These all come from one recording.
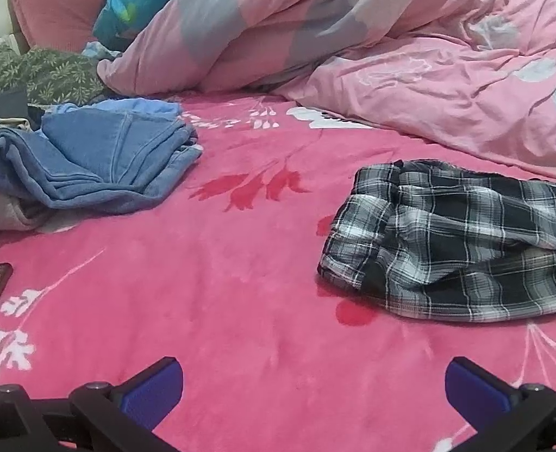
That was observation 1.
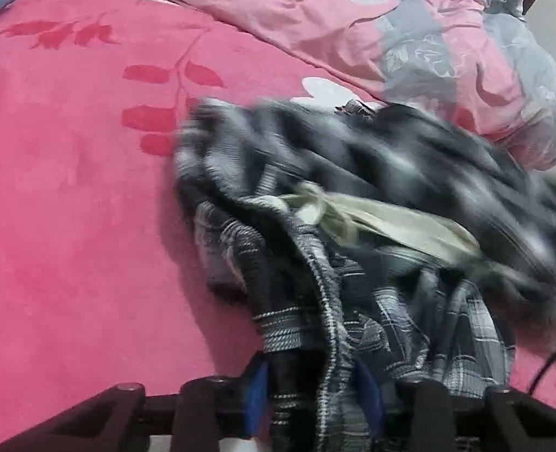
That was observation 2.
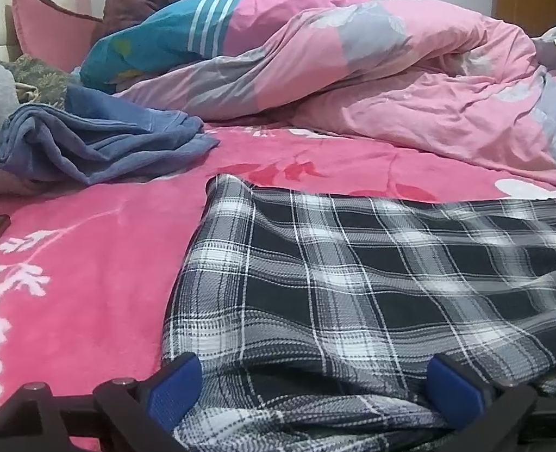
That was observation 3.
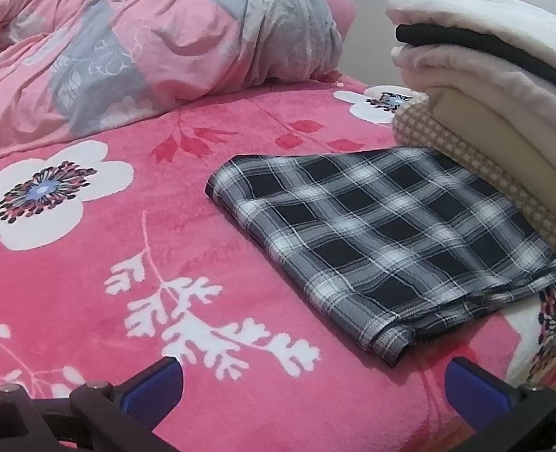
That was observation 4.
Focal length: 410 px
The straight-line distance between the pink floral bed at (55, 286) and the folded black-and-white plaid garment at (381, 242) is 280 millimetres.
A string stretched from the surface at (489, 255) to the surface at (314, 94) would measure 508 millimetres.
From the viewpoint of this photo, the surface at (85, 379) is 241 millimetres away.
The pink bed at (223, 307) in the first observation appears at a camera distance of 309 millimetres.
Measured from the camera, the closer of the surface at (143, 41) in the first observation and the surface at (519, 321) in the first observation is the surface at (519, 321) in the first observation.
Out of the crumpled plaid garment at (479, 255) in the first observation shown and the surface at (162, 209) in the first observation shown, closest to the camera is the crumpled plaid garment at (479, 255) in the first observation shown.
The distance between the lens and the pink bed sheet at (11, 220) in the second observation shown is 167 millimetres.
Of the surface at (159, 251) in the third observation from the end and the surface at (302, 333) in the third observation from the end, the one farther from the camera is the surface at (159, 251) in the third observation from the end.
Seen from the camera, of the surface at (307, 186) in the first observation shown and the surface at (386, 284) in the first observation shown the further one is the surface at (307, 186) in the first observation shown.
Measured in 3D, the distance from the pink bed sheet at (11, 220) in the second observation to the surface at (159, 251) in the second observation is 79 millimetres.
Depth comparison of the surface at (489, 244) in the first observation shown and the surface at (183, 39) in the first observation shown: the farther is the surface at (183, 39) in the first observation shown.
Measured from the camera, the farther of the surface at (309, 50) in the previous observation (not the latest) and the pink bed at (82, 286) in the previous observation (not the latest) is the surface at (309, 50) in the previous observation (not the latest).
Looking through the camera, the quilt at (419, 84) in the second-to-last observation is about 722 millimetres away.
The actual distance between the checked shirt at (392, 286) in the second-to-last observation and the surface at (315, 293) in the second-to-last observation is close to 45 millimetres.
